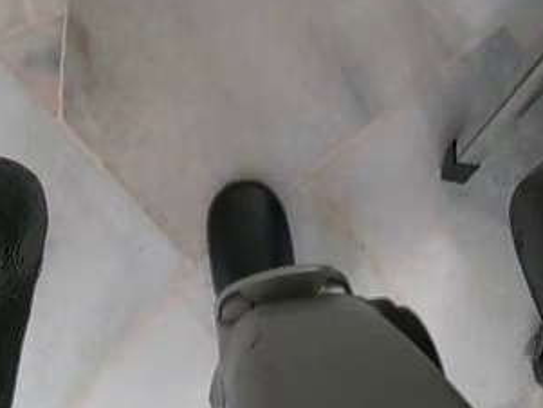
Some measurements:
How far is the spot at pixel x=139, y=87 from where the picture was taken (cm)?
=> Approximately 60.5 centimetres.
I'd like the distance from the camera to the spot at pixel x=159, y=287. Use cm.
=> Approximately 63.0 centimetres.
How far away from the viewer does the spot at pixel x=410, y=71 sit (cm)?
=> Approximately 61.6 centimetres.
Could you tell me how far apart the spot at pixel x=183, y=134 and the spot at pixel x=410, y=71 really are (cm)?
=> Approximately 19.6 centimetres.
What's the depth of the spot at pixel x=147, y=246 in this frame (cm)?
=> Approximately 62.4 centimetres.
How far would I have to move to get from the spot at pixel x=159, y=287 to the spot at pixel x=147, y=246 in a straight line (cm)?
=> Approximately 3.7 centimetres.
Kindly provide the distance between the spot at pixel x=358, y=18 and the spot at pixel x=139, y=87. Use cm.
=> Approximately 19.0 centimetres.
